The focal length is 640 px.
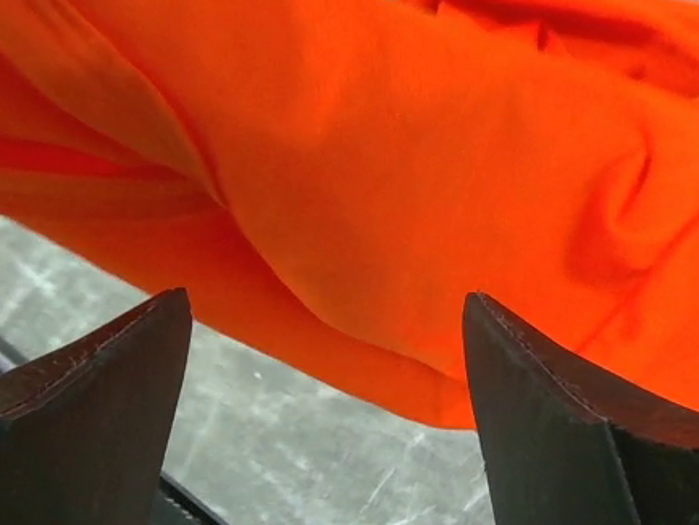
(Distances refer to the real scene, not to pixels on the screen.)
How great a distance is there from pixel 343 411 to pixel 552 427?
246 millimetres

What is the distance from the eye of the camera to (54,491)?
0.276ft

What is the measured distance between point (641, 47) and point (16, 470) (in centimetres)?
26.8

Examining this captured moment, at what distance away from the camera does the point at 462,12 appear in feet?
0.943

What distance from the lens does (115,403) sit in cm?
10.5

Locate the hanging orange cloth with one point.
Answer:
(430, 170)

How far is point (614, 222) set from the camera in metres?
0.195

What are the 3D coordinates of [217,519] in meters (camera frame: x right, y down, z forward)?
(-0.073, 0.141, 0.354)

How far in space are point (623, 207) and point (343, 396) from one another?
0.177 metres

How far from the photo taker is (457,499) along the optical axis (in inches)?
11.67

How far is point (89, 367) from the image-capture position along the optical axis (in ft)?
0.320

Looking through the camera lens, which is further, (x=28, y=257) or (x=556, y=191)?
(x=28, y=257)

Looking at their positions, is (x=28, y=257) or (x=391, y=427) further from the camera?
(x=28, y=257)

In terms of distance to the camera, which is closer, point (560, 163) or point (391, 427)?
point (560, 163)

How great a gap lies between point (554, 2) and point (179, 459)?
306mm

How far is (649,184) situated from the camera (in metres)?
0.196

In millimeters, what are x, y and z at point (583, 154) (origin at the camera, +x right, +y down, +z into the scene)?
(70, -32, 189)

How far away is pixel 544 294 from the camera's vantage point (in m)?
0.203
